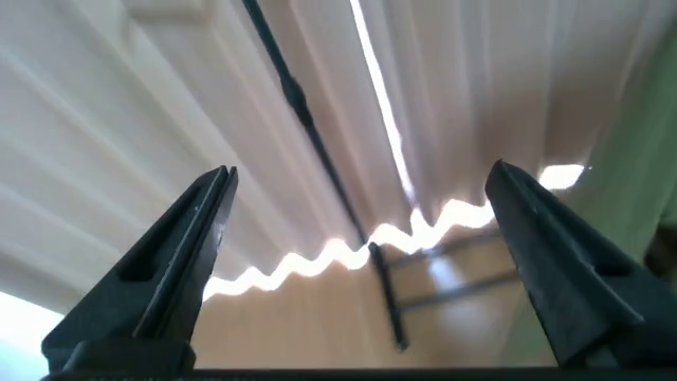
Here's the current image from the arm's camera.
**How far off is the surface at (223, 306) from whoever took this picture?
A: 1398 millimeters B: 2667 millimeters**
A

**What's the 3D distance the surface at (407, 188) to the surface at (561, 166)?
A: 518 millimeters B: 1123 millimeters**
A

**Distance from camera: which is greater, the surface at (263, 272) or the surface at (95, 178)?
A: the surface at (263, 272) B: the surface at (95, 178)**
A

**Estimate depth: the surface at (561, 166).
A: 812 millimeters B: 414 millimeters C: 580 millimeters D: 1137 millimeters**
D

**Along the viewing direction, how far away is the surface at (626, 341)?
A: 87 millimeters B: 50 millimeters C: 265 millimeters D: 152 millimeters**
A

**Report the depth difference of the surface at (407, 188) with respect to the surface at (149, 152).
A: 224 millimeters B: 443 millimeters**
A

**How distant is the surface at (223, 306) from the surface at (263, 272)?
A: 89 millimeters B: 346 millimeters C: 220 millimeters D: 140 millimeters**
C

